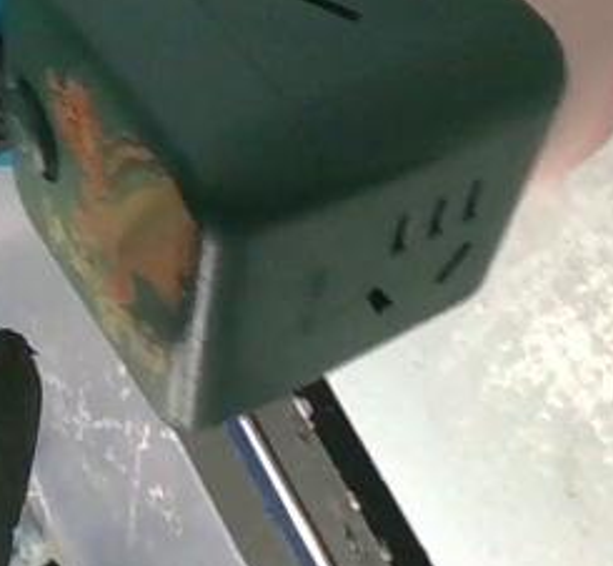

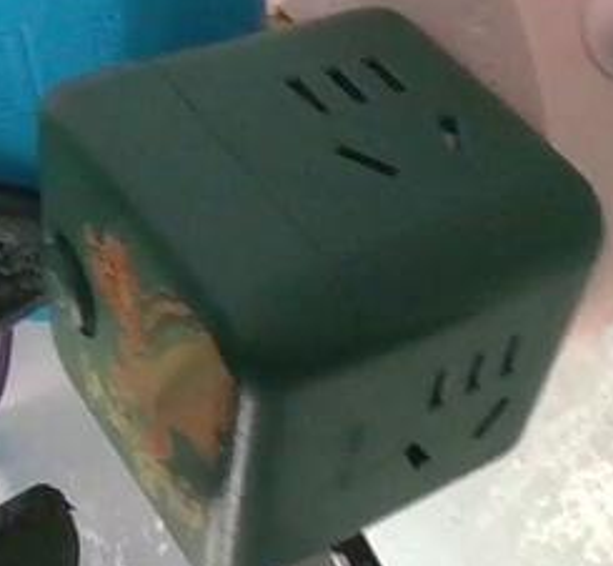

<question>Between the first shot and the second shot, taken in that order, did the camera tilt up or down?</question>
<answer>Up.</answer>
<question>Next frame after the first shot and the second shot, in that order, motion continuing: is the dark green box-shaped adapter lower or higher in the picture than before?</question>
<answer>Lower.</answer>
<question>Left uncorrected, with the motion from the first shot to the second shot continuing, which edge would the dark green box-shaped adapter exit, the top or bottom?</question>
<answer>Bottom.</answer>
